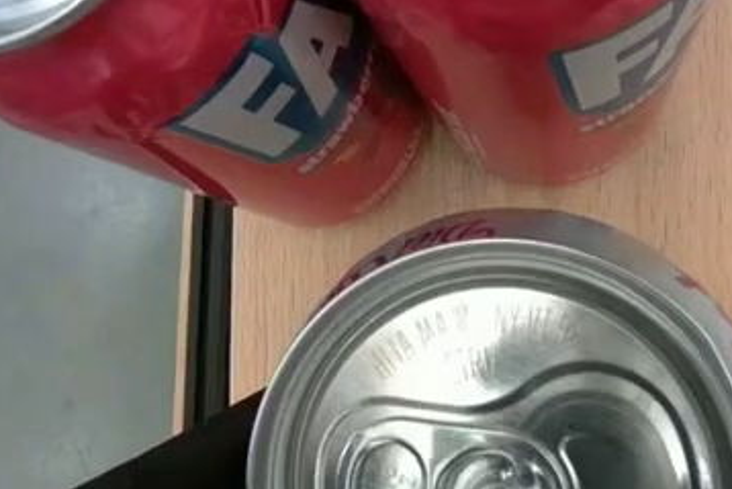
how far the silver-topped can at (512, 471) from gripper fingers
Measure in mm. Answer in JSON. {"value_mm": 35}
